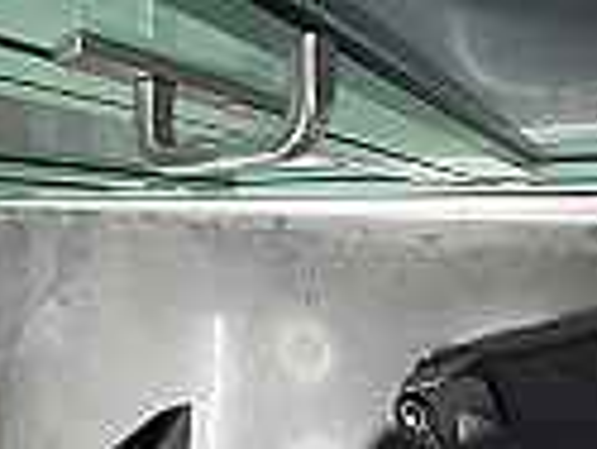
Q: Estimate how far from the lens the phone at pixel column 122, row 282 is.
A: I don't see the phone anywhere in the frame.
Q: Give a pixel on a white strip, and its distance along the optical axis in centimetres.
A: column 231, row 203, 170 centimetres
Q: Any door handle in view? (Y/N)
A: Y
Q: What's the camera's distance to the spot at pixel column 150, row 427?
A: 14 centimetres
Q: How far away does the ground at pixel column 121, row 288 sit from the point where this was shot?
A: 224 centimetres
